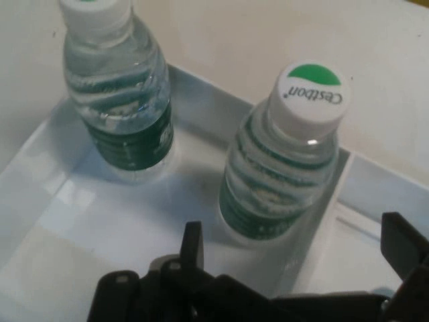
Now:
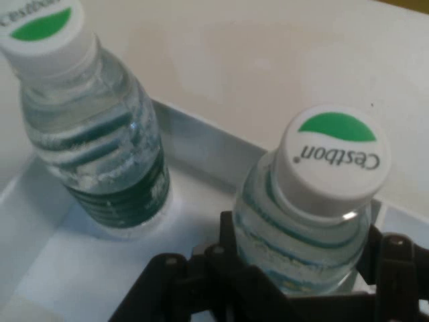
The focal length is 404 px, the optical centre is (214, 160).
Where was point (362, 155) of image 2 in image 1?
[330, 94]
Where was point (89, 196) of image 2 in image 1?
[109, 137]
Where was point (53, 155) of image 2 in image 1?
[86, 96]
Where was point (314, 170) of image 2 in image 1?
[295, 104]
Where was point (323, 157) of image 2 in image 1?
[304, 94]
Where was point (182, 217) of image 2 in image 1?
[182, 167]
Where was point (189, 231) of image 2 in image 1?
[187, 179]
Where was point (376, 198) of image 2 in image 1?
[345, 149]
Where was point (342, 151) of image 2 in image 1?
[317, 91]
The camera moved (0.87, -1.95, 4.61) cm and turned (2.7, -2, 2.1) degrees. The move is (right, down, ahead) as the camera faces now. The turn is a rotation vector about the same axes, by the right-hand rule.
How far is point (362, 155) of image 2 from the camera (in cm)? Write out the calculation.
In image 1: (330, 94)
Lens distortion: small
With the camera's turn undone = (330, 94) rotated by (-2.7, 2, -2.1) degrees = (342, 108)
Disparity in y = 108 - 155 = -47 px
Pixels from centre = 108 - 160 = -52 px
Depth = (focal length * move down - pixels from centre * move ahead) / disparity = (404 * (-1.95) - (-52) * 4.61) / (-47) = (-787.8 - (-239.72)) / (-47) = -548.08 / (-47) = 11.7 cm
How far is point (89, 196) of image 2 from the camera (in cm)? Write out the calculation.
In image 1: (109, 137)
Lens distortion: small
With the camera's turn undone = (109, 137) rotated by (-2.7, 2, -2.1) degrees = (124, 160)
Disparity in y = 160 - 196 = -36 px
Pixels from centre = 160 - 160 = 0 px
Depth = (focal length * move down - pixels from centre * move ahead) / disparity = (404 * (-1.95) - 0 * 4.61) / (-36) = (-787.8 - 0) / (-36) = -787.8 / (-36) = 21.9 cm
